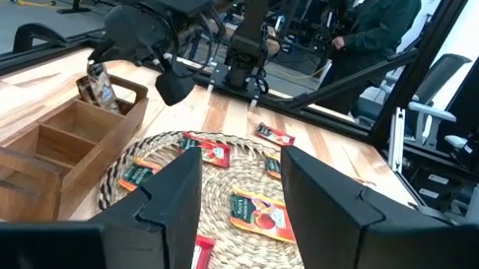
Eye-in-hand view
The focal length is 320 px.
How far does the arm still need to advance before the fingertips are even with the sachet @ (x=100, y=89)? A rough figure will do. Roughly 30 cm.
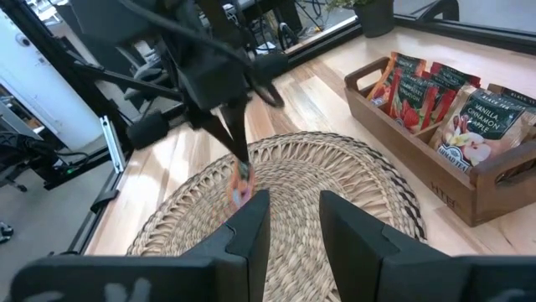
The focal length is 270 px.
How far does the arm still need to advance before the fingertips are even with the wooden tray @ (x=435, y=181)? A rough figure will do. Roughly 13 cm.
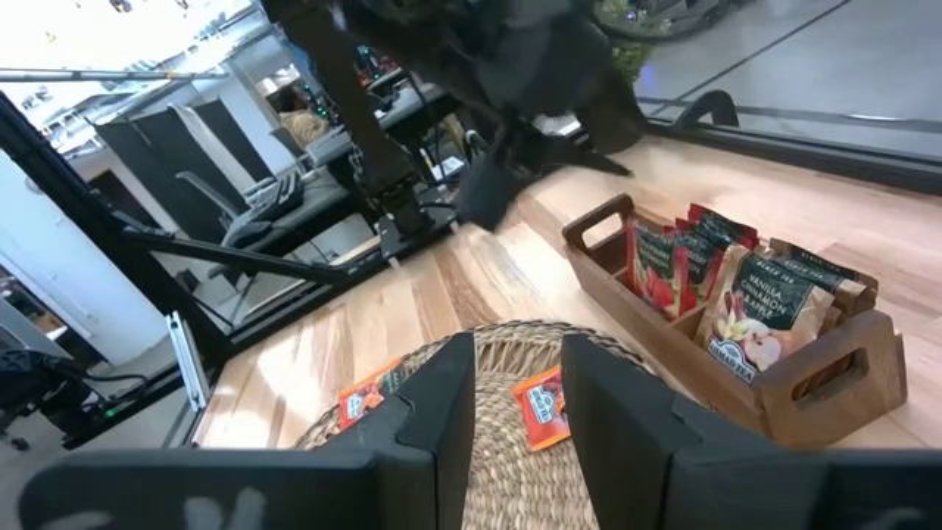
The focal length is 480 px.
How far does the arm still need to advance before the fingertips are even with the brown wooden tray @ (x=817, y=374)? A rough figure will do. Roughly 9 cm.
